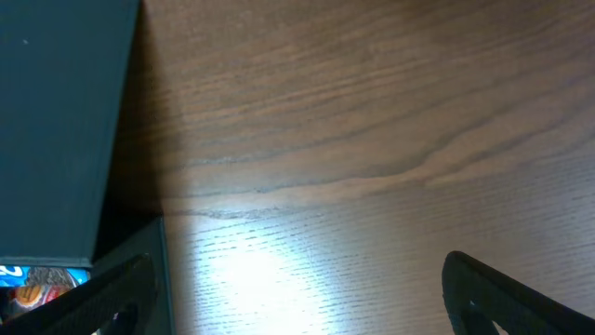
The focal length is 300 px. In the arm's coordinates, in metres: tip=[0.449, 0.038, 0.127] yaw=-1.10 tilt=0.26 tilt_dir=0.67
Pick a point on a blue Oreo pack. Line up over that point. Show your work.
Blue Oreo pack: pixel (17, 275)
Spot straight below the gripper: (305, 181)
Gap right in the image ~ -0.203 m
Gap up in the image ~ -0.064 m
Image right, in the arm's axes = (cos(yaw), sin(yaw)) = (cos(-1.10), sin(-1.10)) = (0.454, -0.891)
Image up, in the arm's axes = (-sin(yaw), cos(yaw)) = (0.891, 0.454)
Move = gap right * image right + gap up * image up = -0.203 * (0.454, -0.891) + (-0.064) * (0.891, 0.454) = (-0.149, 0.152) m
New position = tip + move = (0.449, 0.038) + (-0.149, 0.152) = (0.300, 0.190) m
Distance to move = sqrt((-0.149)**2 + 0.152**2) = 0.213 m
Lined up to begin with (within 0.02 m)? 0.213 >= 0.02, so no
